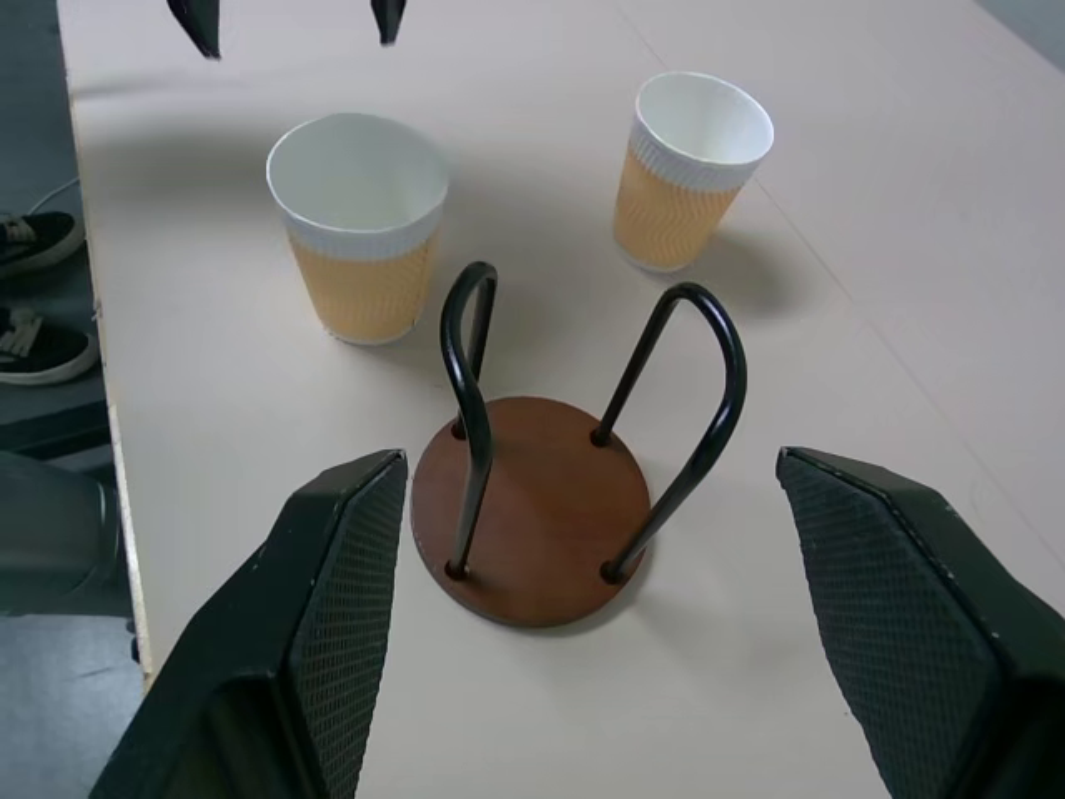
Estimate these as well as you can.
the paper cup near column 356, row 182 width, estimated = 7 cm
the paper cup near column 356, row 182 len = 10 cm
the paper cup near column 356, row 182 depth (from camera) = 30 cm
